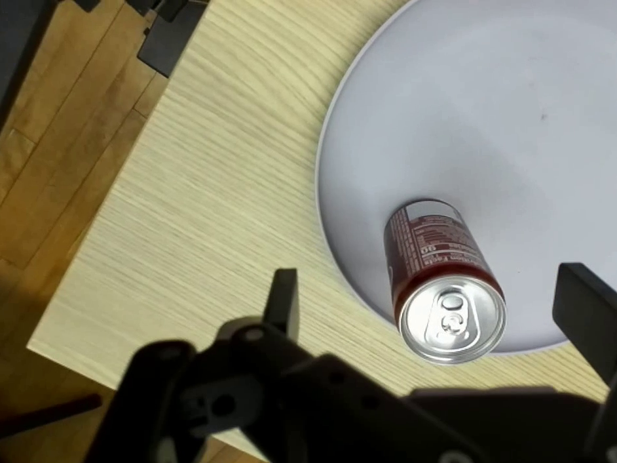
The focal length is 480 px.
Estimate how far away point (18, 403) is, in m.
1.345
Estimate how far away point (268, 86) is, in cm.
29.8
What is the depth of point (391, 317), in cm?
35.3
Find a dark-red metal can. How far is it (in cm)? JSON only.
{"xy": [443, 275], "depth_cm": 23.1}
